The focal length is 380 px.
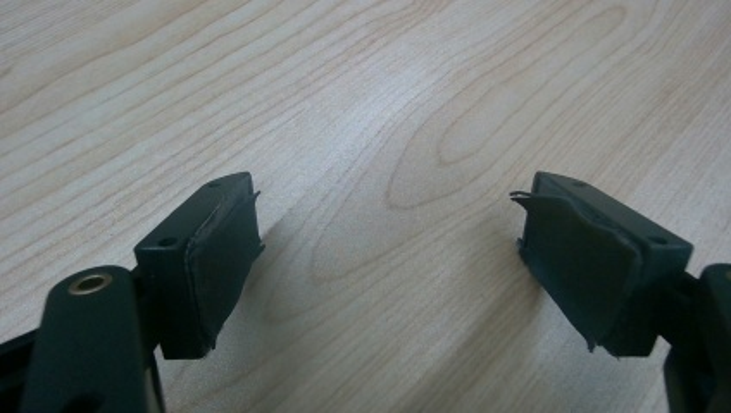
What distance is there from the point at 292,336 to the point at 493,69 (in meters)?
0.110

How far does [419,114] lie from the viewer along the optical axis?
0.123 m

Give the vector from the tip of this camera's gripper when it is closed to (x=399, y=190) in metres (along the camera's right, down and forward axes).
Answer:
(0.005, 0.000, 0.003)

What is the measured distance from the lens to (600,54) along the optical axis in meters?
0.134

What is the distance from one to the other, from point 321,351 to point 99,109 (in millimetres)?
109

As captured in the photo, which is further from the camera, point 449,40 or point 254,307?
point 449,40

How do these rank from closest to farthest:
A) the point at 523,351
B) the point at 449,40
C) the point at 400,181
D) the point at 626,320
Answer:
the point at 626,320 < the point at 523,351 < the point at 400,181 < the point at 449,40

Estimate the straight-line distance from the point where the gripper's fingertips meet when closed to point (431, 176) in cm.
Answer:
1.7

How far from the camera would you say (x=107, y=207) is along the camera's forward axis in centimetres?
10.9

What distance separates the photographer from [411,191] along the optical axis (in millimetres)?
111

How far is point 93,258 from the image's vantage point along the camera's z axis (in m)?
0.105

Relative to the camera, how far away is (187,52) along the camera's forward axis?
0.135 metres

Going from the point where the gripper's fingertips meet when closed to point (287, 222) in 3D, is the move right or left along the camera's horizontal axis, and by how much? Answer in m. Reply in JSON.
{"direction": "left", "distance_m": 0.027}

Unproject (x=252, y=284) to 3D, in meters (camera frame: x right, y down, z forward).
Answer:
(-0.031, 0.021, 0.101)

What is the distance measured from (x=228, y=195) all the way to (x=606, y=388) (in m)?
0.098

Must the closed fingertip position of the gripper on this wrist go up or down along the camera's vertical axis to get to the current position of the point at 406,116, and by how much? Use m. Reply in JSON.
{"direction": "up", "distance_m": 0.025}

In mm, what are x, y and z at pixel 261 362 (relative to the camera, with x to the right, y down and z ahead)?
(-26, 39, 93)

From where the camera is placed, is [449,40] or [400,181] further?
[449,40]

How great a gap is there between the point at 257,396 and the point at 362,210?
55 mm

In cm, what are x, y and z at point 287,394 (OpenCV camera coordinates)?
(-1.9, 4.6, 9.0)

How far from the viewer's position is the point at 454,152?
11.6 cm

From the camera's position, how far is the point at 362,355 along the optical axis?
0.093 meters

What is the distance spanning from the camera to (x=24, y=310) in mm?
100

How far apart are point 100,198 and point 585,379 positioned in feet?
0.461

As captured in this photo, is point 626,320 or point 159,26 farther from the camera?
point 159,26

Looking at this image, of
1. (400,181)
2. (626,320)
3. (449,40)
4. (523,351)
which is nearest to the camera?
(626,320)

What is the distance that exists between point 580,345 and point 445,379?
0.035m
